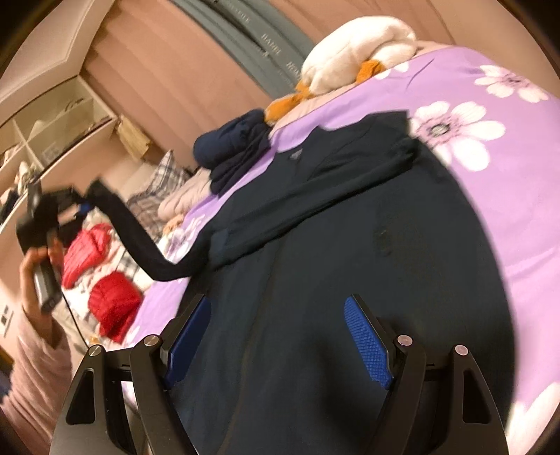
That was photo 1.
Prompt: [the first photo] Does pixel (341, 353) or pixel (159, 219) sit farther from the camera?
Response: Pixel (159, 219) is farther.

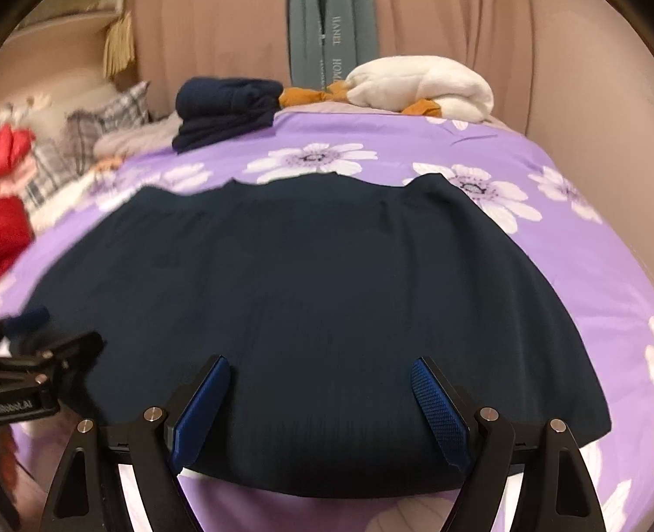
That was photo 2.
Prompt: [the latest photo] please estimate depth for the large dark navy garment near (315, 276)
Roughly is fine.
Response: Around 17 cm.

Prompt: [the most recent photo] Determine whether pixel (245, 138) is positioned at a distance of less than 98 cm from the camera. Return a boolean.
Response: True

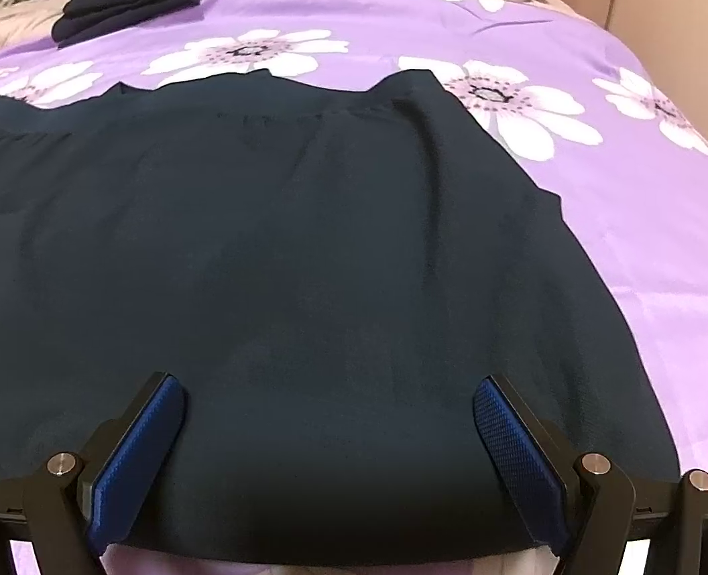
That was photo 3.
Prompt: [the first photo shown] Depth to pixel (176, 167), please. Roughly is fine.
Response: It's about 133 cm away.

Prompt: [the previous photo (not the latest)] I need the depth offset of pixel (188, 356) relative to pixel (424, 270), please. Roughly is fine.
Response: Estimated -4 cm.

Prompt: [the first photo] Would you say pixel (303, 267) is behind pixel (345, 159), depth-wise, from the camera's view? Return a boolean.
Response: False

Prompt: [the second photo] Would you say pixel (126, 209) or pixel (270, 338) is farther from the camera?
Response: pixel (126, 209)

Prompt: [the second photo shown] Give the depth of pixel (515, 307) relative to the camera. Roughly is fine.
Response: It's roughly 13 cm from the lens.

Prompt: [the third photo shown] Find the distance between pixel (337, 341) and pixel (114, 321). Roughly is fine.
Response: My estimate is 8 cm.

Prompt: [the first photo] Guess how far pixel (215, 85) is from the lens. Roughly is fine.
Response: Depth: 110 cm.

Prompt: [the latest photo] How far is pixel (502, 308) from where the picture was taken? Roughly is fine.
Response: Close to 13 cm.

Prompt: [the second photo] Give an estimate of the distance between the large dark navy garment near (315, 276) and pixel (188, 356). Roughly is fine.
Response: Best guess: 9 cm.

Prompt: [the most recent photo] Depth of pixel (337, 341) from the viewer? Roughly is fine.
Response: Looks like 12 cm.

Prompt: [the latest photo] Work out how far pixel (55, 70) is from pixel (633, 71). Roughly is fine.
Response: The distance is about 90 cm.

